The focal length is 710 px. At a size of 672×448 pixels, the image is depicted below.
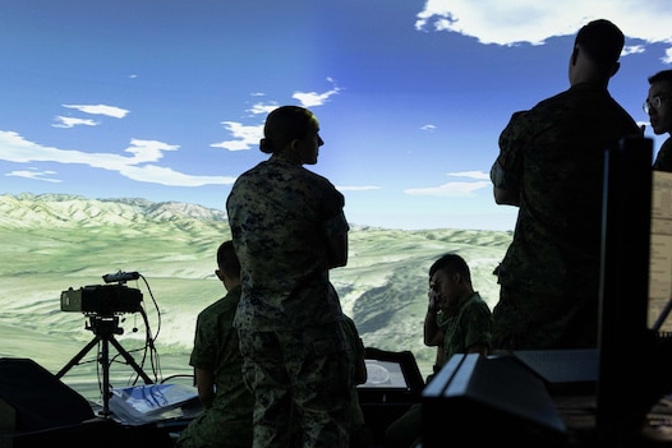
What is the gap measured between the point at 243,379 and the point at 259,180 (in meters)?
1.15

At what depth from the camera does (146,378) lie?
4.82 metres

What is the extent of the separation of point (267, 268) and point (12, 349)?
3.53m

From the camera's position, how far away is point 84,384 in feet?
14.9

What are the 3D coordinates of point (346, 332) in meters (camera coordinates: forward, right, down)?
(3.42, 0.06, 0.52)

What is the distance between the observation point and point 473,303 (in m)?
3.61

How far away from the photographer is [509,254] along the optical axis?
6.97 ft

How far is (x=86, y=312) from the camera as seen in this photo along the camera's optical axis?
14.1 ft

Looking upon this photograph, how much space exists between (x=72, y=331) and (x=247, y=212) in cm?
228

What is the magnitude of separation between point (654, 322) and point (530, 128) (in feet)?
2.65

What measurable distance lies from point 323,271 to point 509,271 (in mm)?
889

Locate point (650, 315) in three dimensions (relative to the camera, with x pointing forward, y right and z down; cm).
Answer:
(144, 67, 20)

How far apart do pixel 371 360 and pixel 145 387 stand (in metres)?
1.32

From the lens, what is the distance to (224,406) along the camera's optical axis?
343cm

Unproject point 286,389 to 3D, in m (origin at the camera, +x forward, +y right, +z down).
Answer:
(2.84, -0.18, 0.65)

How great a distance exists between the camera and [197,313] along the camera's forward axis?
354cm

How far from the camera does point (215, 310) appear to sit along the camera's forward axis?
11.6ft

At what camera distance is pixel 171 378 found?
4.74m
